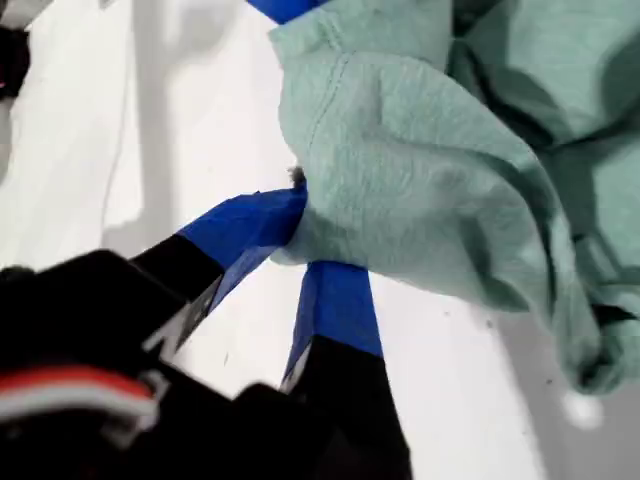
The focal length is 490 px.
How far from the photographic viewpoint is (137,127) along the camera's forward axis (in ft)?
1.661

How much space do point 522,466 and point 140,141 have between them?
43.6 cm

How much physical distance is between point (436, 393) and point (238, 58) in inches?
11.86

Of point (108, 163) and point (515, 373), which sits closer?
point (515, 373)

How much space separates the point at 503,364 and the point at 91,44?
549mm

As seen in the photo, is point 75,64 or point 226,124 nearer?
point 226,124

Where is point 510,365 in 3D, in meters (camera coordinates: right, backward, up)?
(0.108, -0.274, -0.070)

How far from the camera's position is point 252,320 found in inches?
15.93

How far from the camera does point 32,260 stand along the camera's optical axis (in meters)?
0.673

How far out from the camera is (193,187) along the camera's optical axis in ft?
1.477

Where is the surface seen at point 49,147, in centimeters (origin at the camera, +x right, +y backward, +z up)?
(-34.4, -63.7, 11.9)

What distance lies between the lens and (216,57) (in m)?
0.427

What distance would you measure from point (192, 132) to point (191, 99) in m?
0.030

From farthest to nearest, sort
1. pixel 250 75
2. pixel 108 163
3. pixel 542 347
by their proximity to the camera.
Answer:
1. pixel 108 163
2. pixel 250 75
3. pixel 542 347

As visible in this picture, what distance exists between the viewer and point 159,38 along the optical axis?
0.479m

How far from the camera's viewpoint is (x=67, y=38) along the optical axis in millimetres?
606

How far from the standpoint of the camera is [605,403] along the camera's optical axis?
0.246 metres

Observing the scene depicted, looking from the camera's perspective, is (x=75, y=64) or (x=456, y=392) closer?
(x=456, y=392)

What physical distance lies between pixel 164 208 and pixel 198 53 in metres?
0.148

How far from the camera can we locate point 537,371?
0.266 meters

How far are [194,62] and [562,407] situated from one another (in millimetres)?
392

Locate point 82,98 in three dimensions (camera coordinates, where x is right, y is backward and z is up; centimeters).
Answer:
(-27.5, -58.0, 16.6)

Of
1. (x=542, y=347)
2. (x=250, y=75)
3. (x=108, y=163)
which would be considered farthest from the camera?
(x=108, y=163)
